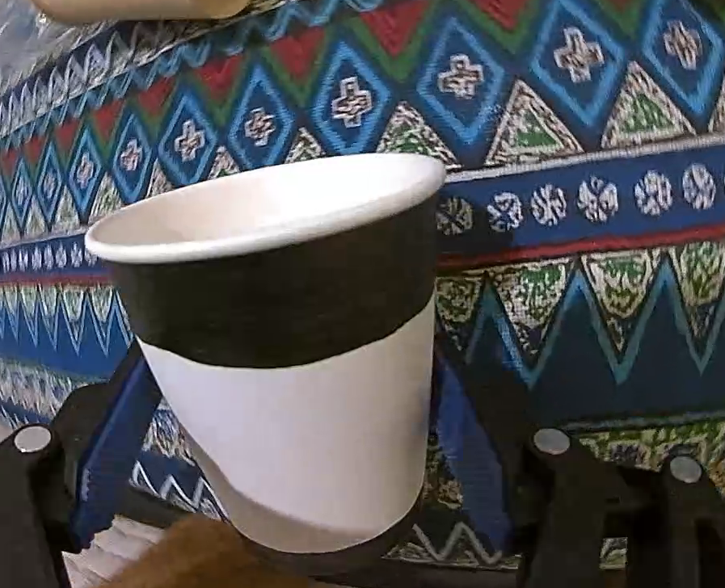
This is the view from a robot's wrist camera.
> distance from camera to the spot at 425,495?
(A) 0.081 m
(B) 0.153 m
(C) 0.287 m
(B)
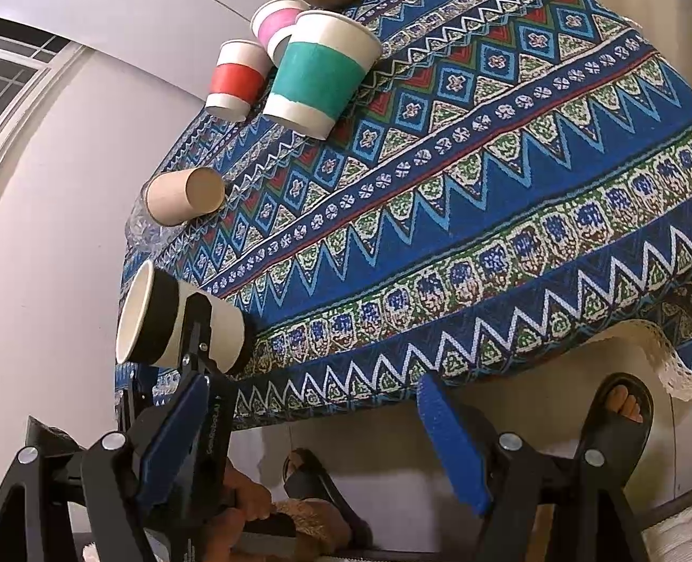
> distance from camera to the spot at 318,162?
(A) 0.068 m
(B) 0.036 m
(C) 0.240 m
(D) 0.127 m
(C)
